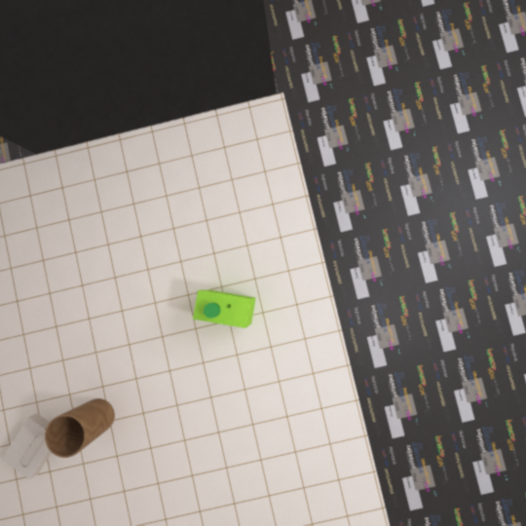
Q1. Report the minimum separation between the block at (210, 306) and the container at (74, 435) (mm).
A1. 190 millimeters.

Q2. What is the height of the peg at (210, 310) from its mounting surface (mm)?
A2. 15 millimeters.

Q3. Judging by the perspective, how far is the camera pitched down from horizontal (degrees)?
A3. 83°.

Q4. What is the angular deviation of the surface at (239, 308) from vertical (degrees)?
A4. 90°.

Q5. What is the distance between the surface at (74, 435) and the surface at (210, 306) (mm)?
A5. 277 millimeters.

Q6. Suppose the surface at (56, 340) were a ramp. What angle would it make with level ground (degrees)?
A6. 0°.

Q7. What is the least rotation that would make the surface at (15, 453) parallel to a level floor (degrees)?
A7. 0°.

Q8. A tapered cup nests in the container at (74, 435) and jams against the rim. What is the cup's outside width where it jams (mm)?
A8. 50 millimeters.

